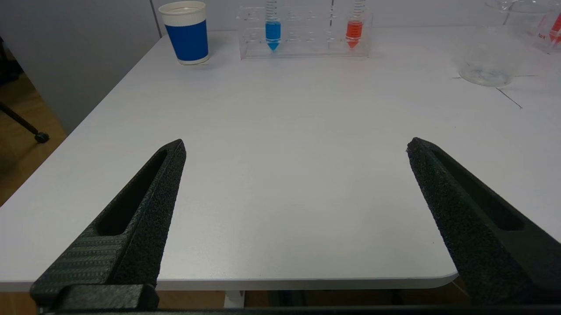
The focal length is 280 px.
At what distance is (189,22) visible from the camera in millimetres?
473

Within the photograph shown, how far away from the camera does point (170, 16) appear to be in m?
0.464

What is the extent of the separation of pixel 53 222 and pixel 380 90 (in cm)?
43.1

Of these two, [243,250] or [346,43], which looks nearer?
[243,250]

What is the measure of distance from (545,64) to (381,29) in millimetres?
303

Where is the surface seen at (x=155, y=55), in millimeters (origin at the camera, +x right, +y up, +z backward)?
(-244, 200, -564)

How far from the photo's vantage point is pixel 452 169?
9.5cm

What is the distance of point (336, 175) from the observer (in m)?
0.294

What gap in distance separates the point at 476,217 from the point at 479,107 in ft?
1.261

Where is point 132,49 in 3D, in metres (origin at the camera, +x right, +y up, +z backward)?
(-0.391, 0.285, -0.754)

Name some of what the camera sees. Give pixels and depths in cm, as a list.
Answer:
- blue tube [273,32]: 52.1 cm

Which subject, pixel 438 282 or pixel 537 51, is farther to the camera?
pixel 537 51

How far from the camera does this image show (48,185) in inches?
11.64

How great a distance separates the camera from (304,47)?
20.99 inches

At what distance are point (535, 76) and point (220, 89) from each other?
496mm

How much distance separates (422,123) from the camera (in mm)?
357

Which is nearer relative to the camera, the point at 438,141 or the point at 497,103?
the point at 438,141

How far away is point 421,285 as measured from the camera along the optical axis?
210mm
